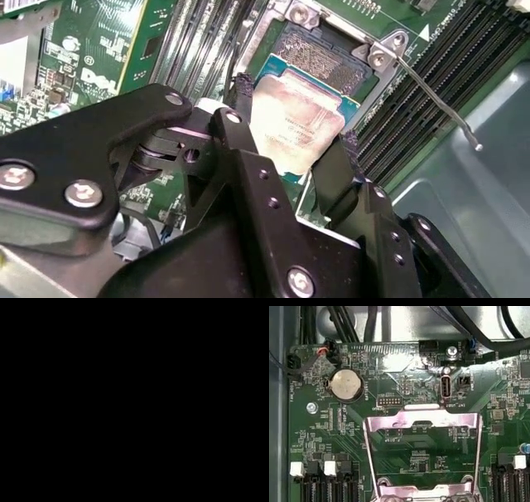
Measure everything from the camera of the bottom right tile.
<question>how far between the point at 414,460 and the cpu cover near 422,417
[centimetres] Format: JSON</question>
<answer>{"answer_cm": 5.2}</answer>
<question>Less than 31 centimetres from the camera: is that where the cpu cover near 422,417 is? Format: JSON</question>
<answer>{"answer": true}</answer>
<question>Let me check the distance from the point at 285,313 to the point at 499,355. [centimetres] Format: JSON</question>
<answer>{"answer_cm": 14.9}</answer>
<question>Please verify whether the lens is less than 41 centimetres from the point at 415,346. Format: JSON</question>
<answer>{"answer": true}</answer>
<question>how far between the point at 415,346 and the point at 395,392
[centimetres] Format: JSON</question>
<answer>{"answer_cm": 3.4}</answer>
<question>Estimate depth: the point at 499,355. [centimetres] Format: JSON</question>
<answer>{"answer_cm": 20.1}</answer>
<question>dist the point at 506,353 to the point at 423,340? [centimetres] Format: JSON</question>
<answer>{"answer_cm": 5.8}</answer>
